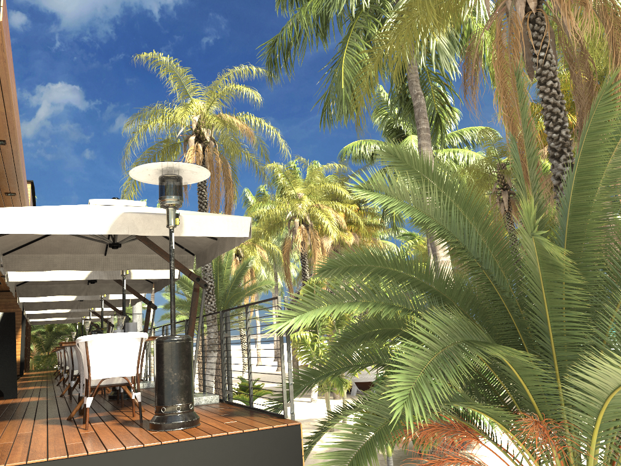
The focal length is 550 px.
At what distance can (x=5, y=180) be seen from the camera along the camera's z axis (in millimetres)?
7350

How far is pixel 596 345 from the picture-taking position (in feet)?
14.2

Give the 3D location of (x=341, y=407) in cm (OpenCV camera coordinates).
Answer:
(33, 182, 573)

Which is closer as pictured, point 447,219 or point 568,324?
point 568,324

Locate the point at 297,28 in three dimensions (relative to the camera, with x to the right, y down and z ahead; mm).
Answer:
(-355, -5594, 14836)

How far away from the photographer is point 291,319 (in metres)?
4.56

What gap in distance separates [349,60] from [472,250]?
29.8 ft

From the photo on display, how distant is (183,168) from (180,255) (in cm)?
299

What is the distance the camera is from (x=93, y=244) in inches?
271

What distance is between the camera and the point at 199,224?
5.32 meters

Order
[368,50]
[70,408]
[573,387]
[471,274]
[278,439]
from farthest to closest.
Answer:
[368,50] → [70,408] → [471,274] → [573,387] → [278,439]

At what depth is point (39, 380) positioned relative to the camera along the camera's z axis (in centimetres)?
1426

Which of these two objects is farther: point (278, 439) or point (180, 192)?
point (180, 192)

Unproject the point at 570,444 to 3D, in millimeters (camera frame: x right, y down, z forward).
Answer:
(2175, 1773, 4608)

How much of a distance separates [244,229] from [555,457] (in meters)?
3.41

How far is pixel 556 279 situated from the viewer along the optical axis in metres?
3.93

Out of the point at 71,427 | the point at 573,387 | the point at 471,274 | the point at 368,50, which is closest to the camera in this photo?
the point at 573,387

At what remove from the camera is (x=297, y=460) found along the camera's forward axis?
4166 millimetres

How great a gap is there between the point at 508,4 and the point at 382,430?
6.42 m

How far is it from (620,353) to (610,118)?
179cm

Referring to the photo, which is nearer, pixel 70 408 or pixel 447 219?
pixel 447 219

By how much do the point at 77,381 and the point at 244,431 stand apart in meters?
5.85

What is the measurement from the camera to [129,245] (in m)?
7.08
